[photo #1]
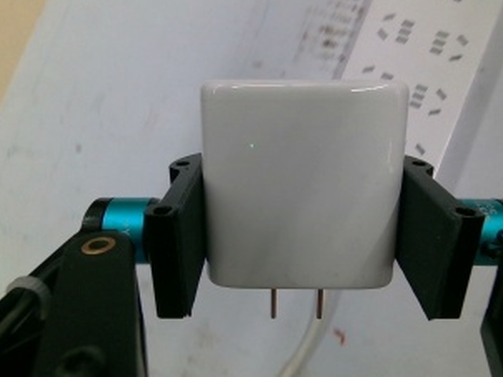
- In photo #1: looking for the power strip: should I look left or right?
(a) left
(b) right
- (b) right
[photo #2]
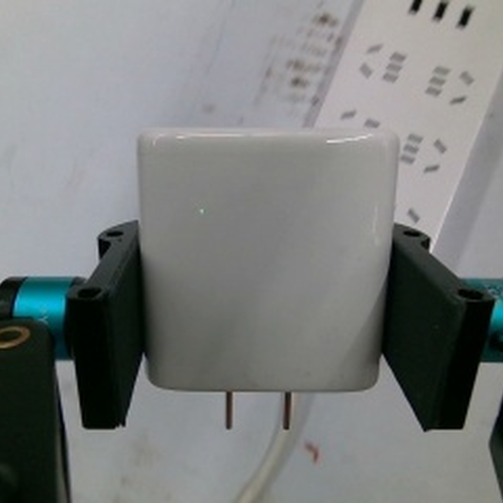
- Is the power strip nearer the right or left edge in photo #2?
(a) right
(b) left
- (a) right
